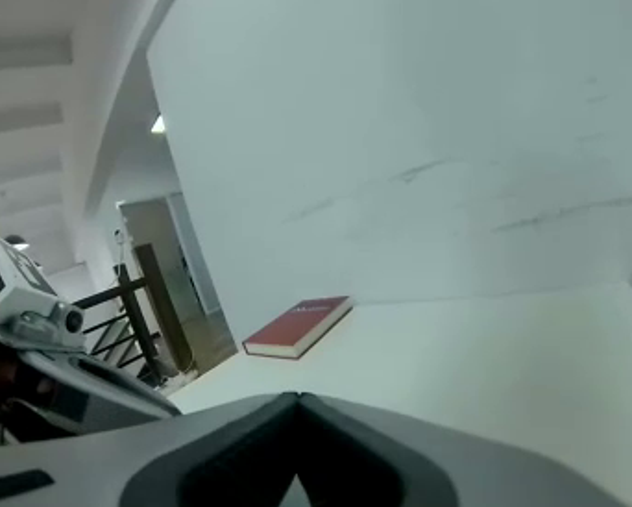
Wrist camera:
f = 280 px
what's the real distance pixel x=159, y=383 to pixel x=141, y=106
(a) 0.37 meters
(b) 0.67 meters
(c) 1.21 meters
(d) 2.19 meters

(d)

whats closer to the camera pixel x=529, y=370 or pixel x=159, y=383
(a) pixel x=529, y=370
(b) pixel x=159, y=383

(a)

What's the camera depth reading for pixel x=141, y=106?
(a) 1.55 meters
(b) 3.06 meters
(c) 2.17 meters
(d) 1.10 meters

(a)

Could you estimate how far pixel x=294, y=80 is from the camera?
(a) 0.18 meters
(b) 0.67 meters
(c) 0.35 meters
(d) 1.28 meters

(b)

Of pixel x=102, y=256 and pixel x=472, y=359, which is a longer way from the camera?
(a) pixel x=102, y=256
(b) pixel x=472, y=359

(a)

